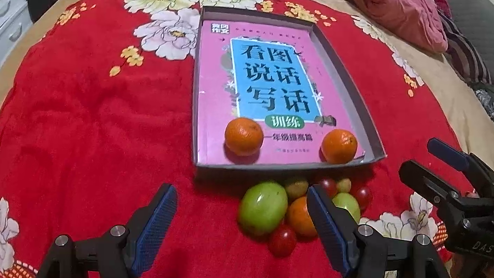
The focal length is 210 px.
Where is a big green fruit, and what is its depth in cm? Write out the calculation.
Location: (263, 207)
Edge pixels: (247, 234), (278, 183)
Span in the image = √((278 - 247)² + (234 - 183)²) = 60 px
Actual span ≈ 5.5 cm
Distance = focal length · actual span / span in the image = 210 · 5.5 / 60 = 19.2 cm
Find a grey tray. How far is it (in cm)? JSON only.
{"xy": [363, 107], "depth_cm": 27.2}
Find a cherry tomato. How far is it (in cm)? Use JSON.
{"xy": [283, 241], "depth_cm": 17.6}
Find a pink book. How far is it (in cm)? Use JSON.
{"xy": [265, 80], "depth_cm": 29.4}
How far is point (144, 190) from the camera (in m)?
0.185
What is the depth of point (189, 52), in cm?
30.5
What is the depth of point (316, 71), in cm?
33.5
